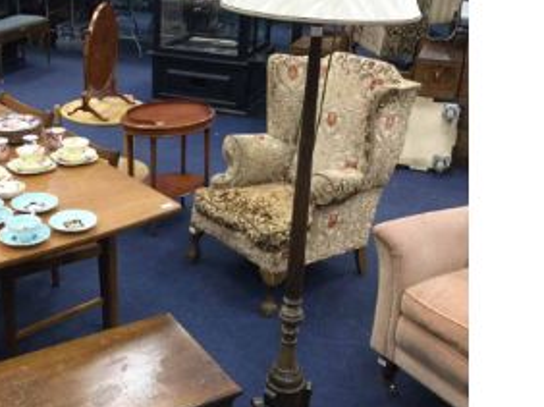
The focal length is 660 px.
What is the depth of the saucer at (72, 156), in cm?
237.5
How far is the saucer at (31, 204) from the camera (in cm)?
203.5
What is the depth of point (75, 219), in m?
1.928
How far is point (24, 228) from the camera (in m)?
1.856
